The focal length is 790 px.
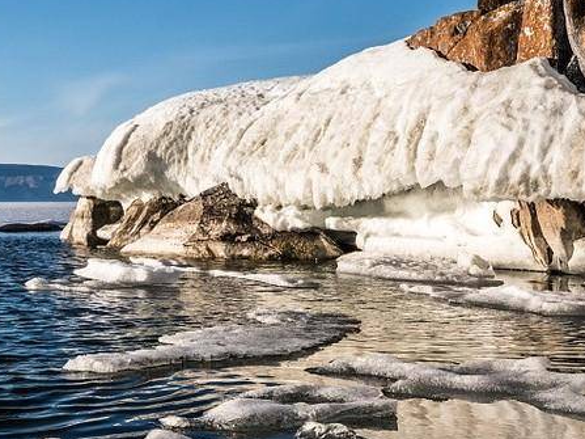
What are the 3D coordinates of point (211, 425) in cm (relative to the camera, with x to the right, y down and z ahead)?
(-60, 149, 575)

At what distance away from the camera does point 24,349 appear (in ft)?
28.4

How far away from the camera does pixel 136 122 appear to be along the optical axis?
24.9 metres

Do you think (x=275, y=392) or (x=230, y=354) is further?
(x=230, y=354)

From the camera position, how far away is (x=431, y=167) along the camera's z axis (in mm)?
17757

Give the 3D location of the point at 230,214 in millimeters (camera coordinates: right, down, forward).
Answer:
(-1787, -143, 22277)

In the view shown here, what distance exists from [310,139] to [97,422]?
15461 mm

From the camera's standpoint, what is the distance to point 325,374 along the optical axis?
25.1 ft

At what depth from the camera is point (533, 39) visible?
18.2 m

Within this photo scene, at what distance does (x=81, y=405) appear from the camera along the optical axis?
6.29 m

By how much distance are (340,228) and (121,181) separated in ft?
23.1

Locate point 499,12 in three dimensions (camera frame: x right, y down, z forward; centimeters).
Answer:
(447, -467, 1929)

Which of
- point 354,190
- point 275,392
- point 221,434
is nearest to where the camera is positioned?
point 221,434

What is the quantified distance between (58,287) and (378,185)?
7871mm

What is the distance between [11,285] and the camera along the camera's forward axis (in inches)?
611

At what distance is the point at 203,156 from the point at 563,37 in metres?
9.98

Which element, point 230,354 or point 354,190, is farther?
point 354,190

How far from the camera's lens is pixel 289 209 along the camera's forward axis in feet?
71.8

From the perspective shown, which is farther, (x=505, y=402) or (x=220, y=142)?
(x=220, y=142)

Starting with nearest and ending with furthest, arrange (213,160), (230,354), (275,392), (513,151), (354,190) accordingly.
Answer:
1. (275,392)
2. (230,354)
3. (513,151)
4. (354,190)
5. (213,160)

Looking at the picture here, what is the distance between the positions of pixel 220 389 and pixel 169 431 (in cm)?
160

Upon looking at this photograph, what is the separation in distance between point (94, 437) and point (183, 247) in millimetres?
16867

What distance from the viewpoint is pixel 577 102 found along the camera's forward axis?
53.9 ft
